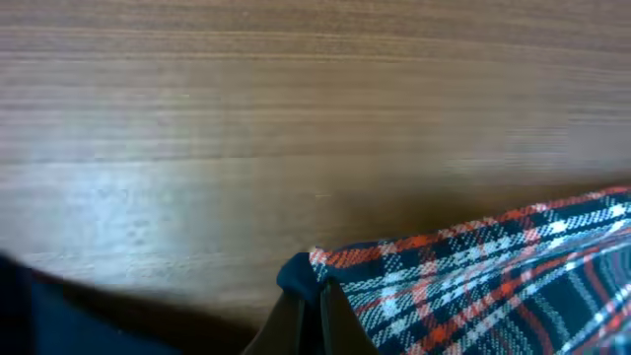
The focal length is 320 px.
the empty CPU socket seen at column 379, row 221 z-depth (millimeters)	empty CPU socket not found
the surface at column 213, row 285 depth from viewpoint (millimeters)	157
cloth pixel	column 473, row 276
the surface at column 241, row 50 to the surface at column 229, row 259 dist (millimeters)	113
